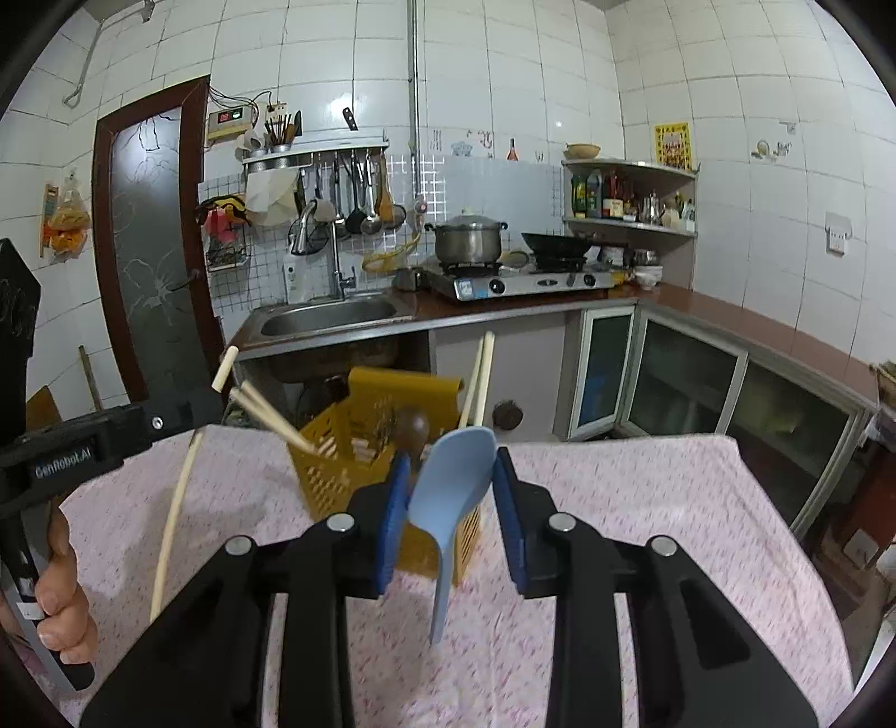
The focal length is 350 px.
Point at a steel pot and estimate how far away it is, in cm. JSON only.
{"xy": [468, 238], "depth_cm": 112.8}
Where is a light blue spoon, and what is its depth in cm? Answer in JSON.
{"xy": [455, 476], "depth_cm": 10.7}
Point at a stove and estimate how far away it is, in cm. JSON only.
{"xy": [527, 281], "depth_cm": 113.0}
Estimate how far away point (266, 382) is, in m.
0.995
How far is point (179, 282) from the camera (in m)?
1.132
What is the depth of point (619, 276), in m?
1.372
